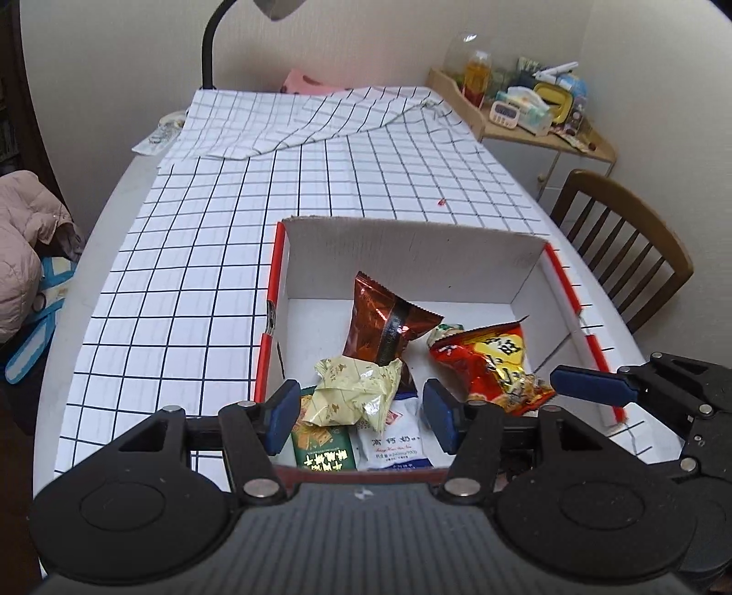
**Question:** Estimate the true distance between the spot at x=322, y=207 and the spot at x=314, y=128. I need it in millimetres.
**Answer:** About 293 mm

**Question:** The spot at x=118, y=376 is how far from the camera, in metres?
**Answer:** About 0.288 m

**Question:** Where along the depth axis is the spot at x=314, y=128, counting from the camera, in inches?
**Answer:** About 26.1 in

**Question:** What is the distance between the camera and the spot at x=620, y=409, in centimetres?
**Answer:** About 21.1 cm

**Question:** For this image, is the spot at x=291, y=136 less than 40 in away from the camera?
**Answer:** Yes

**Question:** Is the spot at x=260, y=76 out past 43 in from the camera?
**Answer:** No

